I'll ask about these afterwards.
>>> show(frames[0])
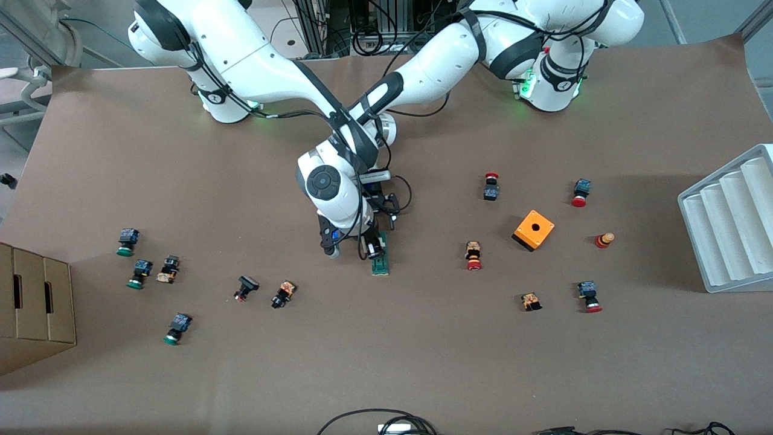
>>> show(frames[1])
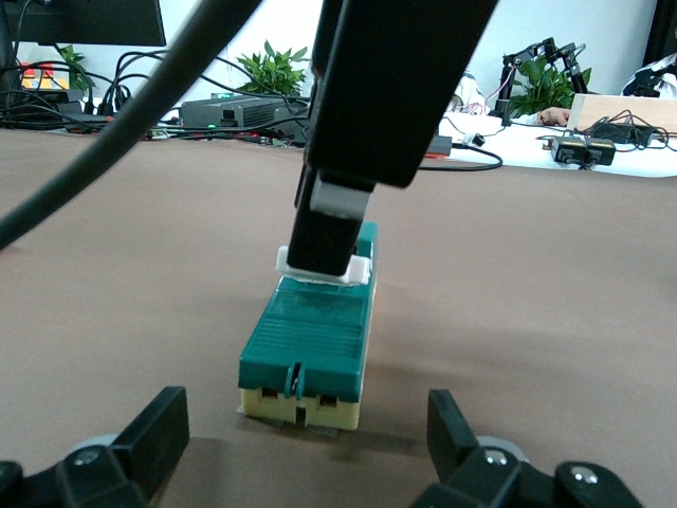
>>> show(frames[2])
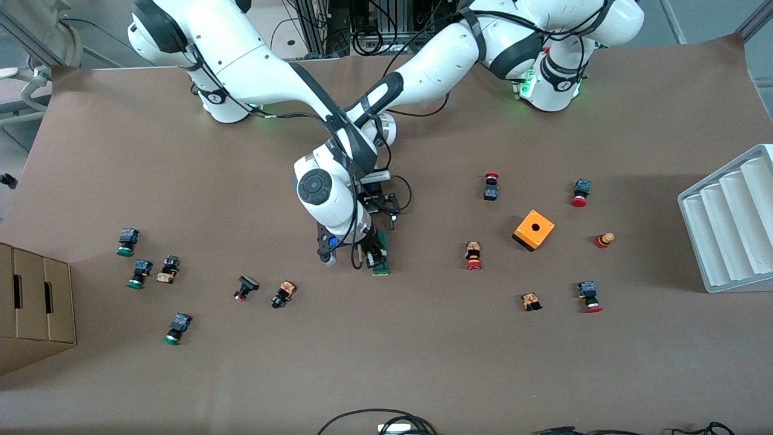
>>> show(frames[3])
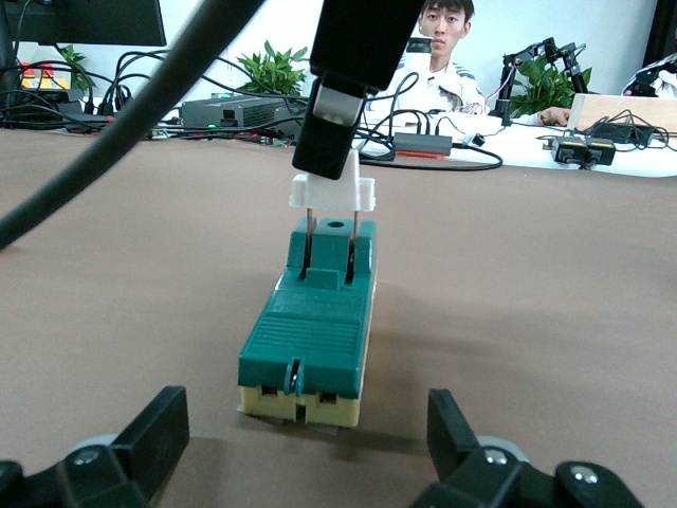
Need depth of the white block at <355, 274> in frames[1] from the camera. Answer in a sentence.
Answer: The camera sees the white block at <355, 274> in frames[1] at a depth of 169 millimeters.
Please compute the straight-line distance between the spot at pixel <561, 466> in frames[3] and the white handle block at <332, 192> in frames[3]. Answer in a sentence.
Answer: The 3D distance between the spot at pixel <561, 466> in frames[3] and the white handle block at <332, 192> in frames[3] comes to 132 millimeters.
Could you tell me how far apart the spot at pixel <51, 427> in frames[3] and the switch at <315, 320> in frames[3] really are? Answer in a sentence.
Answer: In the real scene, the spot at pixel <51, 427> in frames[3] and the switch at <315, 320> in frames[3] are separated by 104 millimeters, point to point.
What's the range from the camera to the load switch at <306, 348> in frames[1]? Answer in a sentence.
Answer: The photo places the load switch at <306, 348> in frames[1] at a depth of 152 millimeters.
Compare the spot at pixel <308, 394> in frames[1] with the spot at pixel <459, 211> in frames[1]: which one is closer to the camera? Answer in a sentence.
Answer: Checking the spot at pixel <308, 394> in frames[1] against the spot at pixel <459, 211> in frames[1], the one with less depth is the spot at pixel <308, 394> in frames[1].
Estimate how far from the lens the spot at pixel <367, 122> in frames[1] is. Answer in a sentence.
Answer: The camera's distance to the spot at pixel <367, 122> in frames[1] comes out to 110 millimeters.
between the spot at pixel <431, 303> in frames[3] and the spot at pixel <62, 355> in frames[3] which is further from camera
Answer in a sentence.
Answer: Comparing how far the spot at pixel <431, 303> in frames[3] and the spot at pixel <62, 355> in frames[3] are from the camera, the farther is the spot at pixel <431, 303> in frames[3].
